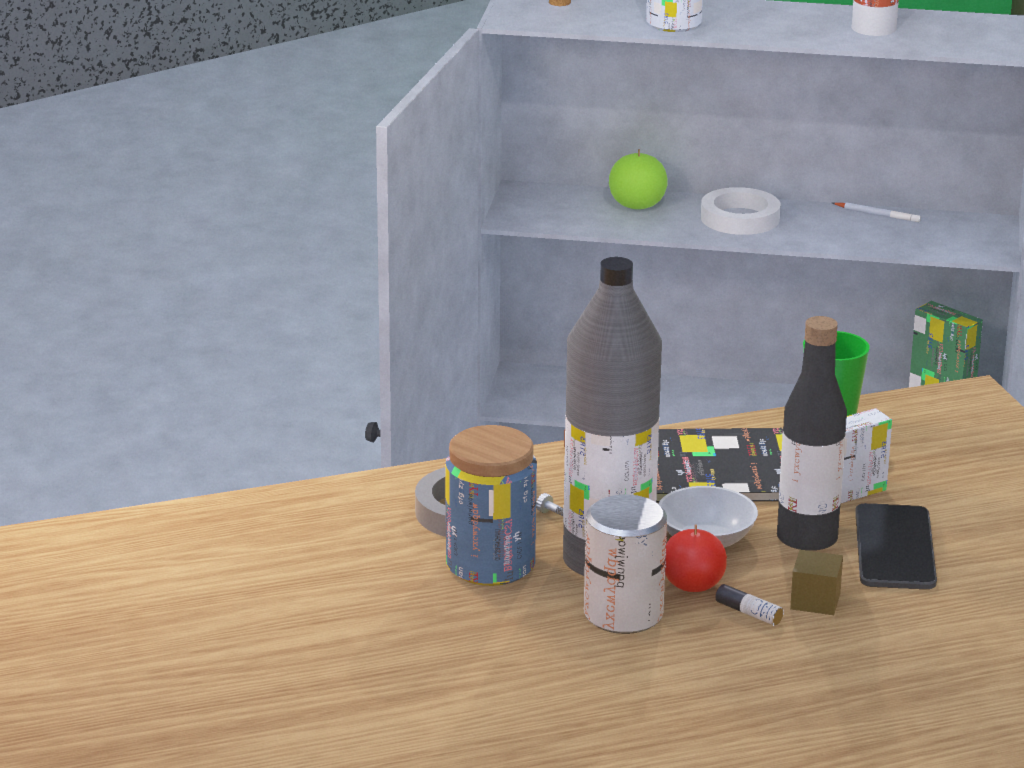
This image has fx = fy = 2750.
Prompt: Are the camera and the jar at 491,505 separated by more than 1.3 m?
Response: Yes.

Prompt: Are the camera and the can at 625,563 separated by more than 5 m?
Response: No.

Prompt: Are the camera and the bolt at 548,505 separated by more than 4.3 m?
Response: No.

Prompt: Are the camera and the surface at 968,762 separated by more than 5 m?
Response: No.

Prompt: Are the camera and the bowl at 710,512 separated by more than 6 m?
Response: No.

